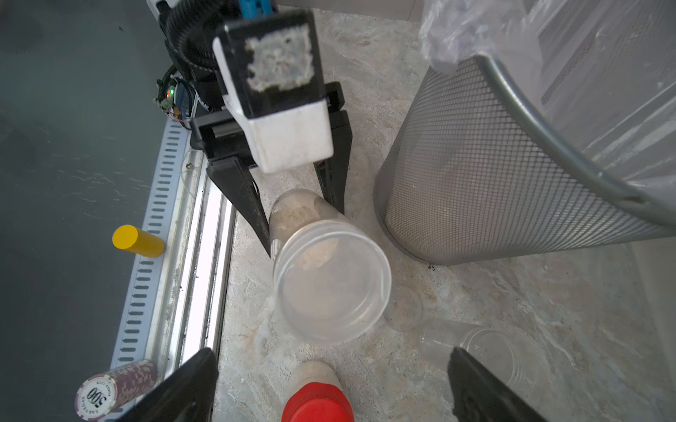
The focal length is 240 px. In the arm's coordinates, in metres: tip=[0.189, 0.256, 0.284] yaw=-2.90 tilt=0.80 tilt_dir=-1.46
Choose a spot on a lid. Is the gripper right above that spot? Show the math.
Lid: pixel (320, 402)
Spot straight below the gripper: (303, 323)
Offset right in the picture ≈ 0.015 m
Offset up in the picture ≈ -0.058 m
Picture right, in the arm's axes = (cos(yaw), sin(yaw)) = (cos(-2.90), sin(-2.90)) = (-0.971, -0.239)
Picture up, in the arm's axes = (-sin(yaw), cos(yaw)) = (0.239, -0.971)
Move = offset right × picture right + offset up × picture up = 0.015 × (-0.971, -0.239) + (-0.058) × (0.239, -0.971) = (-0.028, 0.053) m
Target = tip + move = (0.189, 0.256) + (-0.028, 0.053) = (0.161, 0.309) m
Distance to move = √((-0.028)² + 0.053²) = 0.060 m
Lined up (within 0.02 m)? 0.060 ≥ 0.02, so no
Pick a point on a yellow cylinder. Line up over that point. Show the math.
Yellow cylinder: pixel (135, 241)
Spot straight below the gripper: (303, 323)
Offset right in the picture ≈ -0.220 m
Offset up in the picture ≈ 0.092 m
Picture right, in the arm's axes = (cos(yaw), sin(yaw)) = (cos(-2.90), sin(-2.90)) = (-0.971, -0.239)
Picture up, in the arm's axes = (-sin(yaw), cos(yaw)) = (0.239, -0.971)
Move = offset right × picture right + offset up × picture up = -0.220 × (-0.971, -0.239) + 0.092 × (0.239, -0.971) = (0.236, -0.037) m
Target = tip + move = (0.189, 0.256) + (0.236, -0.037) = (0.425, 0.219) m
Distance to move = √(0.236² + (-0.037)²) = 0.239 m
Lined up to begin with (within 0.02 m)? 0.239 ≥ 0.02, so no
